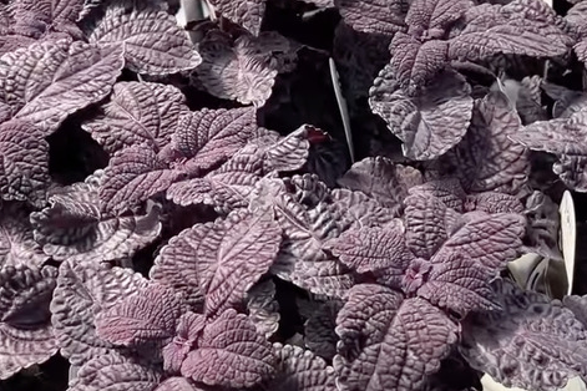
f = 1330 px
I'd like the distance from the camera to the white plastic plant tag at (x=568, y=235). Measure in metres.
0.634 m
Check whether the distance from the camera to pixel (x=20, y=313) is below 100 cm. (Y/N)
Y
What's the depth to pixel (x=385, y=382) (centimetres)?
56.8 cm
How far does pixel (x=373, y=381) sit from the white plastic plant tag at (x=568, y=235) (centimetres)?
13.5 cm
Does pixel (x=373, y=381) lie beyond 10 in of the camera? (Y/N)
Y
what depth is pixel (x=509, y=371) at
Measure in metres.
0.576 m
